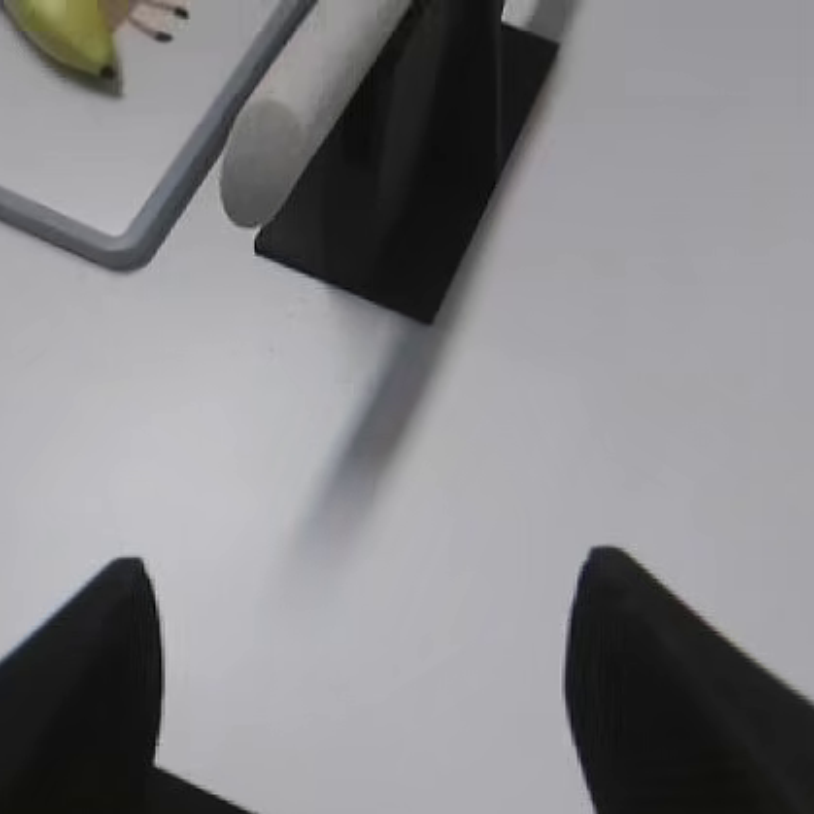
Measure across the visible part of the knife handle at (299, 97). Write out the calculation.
Physical span ~ 1.9 cm
Edges: (265, 75), (334, 119)
Span in pixels = sqrt((334 - 265)**2 + (119 - 75)**2) = 82 px
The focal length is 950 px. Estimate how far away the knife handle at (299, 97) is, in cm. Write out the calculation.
Distance = focal length * physical span / span in pixels = 950 * 1.9 / 82 = 22.0 cm
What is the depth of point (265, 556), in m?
0.332
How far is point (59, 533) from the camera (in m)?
0.329
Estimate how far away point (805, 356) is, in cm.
38.2
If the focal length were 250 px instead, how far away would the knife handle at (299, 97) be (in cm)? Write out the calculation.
Distance = focal length * physical span / span in pixels = 250 * 1.9 / 82 = 5.8 cm
